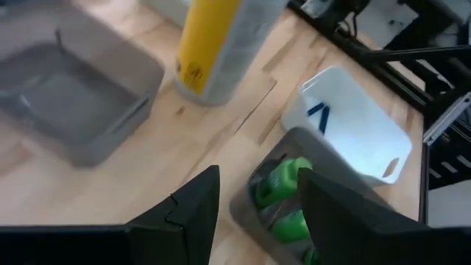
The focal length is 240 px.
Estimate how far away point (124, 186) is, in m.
0.277
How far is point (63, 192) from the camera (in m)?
0.252
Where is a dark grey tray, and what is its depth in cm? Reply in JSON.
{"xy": [298, 144], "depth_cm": 34.0}
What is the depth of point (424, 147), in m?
0.563
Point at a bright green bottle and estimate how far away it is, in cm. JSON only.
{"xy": [277, 188], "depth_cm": 28.4}
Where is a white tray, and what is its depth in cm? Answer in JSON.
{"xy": [369, 140], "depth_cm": 44.8}
